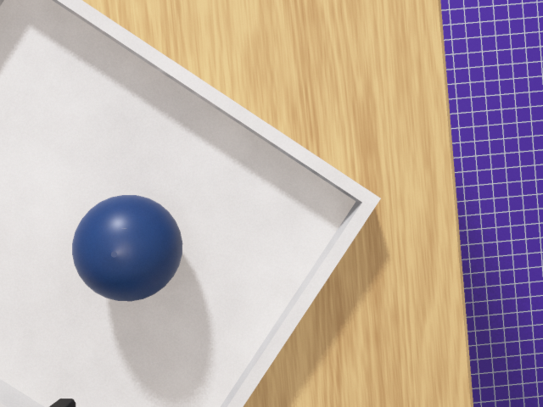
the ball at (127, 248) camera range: 19.0 centimeters
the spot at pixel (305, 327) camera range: 23.8 centimeters
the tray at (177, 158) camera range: 23.1 centimeters
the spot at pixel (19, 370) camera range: 23.3 centimeters
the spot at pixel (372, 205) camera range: 21.9 centimeters
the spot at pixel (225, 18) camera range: 23.3 centimeters
